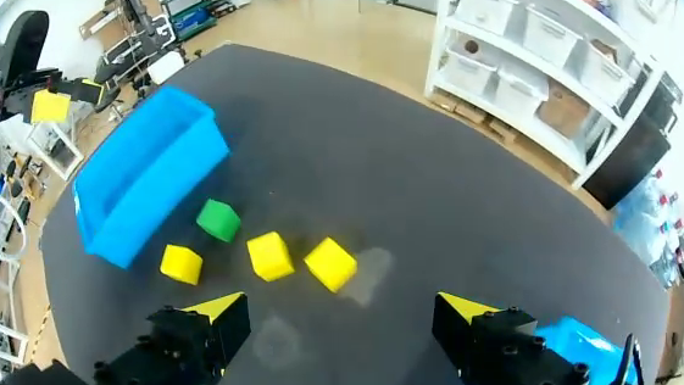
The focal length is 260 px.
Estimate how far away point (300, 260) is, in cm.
23.7
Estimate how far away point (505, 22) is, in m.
0.806
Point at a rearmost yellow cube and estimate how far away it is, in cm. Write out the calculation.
Position in the image: (332, 263)
Edge pixels: (315, 247), (347, 280)
Span in pixels = sqrt((347 - 315)^2 + (280 - 247)^2) = 46 px
Physical span ≈ 3.8 cm
Distance from the camera = focal length * physical span / span in pixels = 260 * 3.8 / 46 = 21.5 cm
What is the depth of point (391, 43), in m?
1.807
